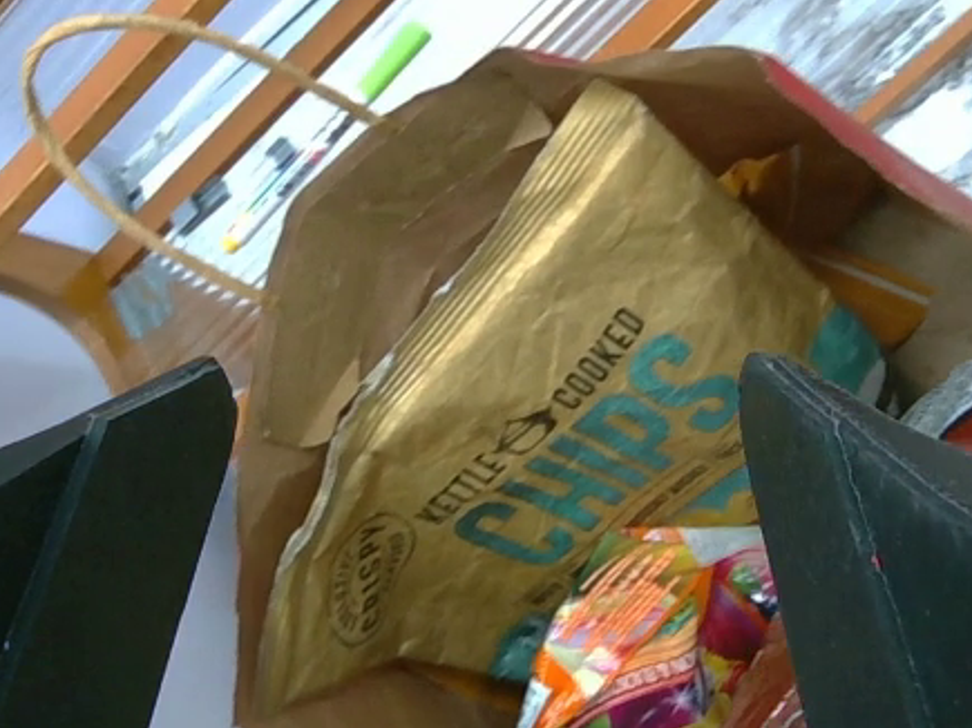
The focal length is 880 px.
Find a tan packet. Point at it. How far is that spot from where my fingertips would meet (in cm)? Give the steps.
Where the fingertips would meet: at (484, 375), depth: about 14.9 cm
Tan packet: at (550, 409), depth: about 28.4 cm
Forward = object depth - fingertip depth = 28.4 - 14.9 = 13.5 cm
Right of the fingertips: about 1.5 cm
Down from the fingertips: about 2.8 cm
Straight-line distance = sqrt(forward^2 + right^2 + down^2) = sqrt(13.5^2 + 1.5^2 + 2.8^2) = 13.9 cm
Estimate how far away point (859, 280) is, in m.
0.42
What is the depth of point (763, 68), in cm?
22.0
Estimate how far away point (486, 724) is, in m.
0.37
